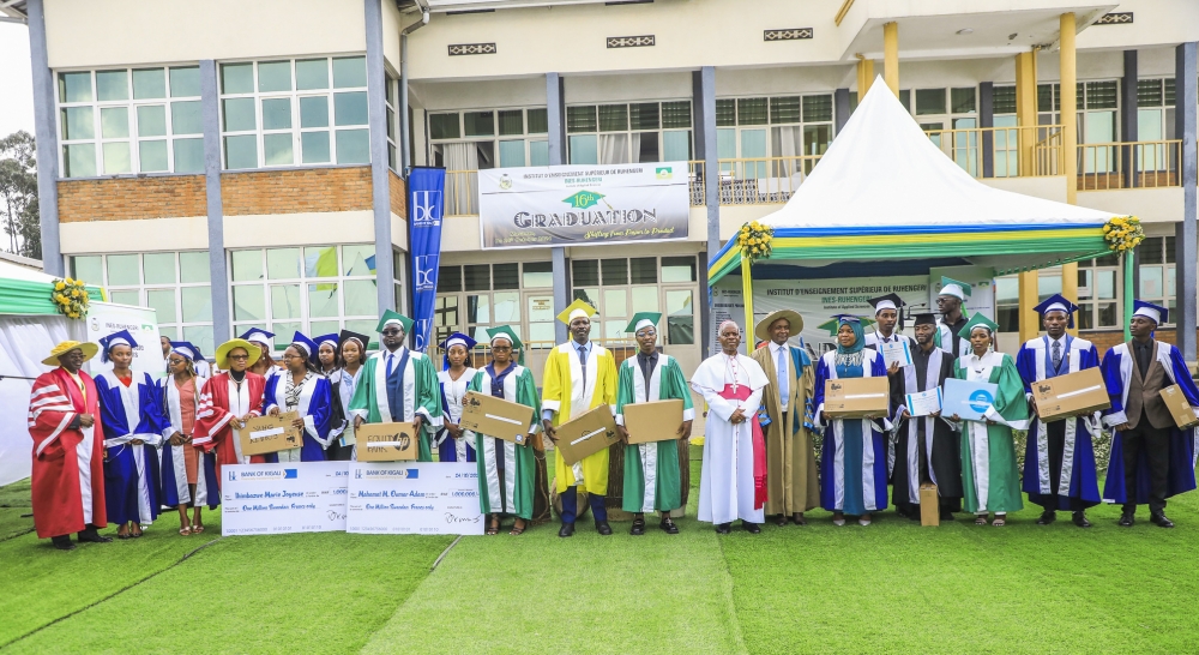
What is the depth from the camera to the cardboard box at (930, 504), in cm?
737.1
